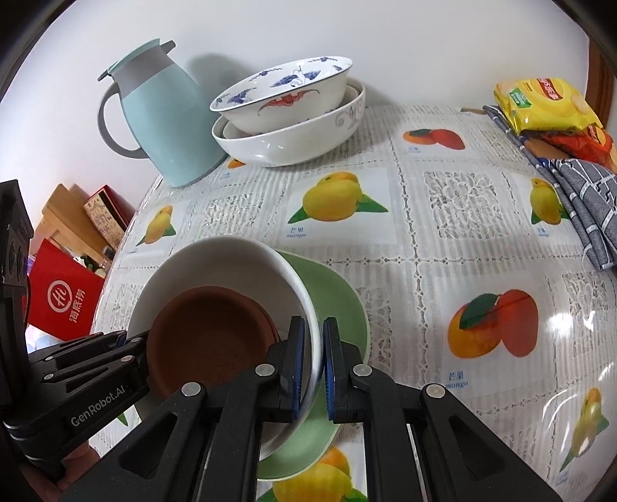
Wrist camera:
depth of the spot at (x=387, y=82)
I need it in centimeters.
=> 28.8
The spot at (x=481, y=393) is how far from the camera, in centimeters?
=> 11.1
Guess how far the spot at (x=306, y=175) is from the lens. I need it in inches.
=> 9.7
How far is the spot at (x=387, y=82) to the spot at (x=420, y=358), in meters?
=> 0.388
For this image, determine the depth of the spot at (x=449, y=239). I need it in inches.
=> 6.7
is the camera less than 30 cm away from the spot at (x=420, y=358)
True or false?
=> true
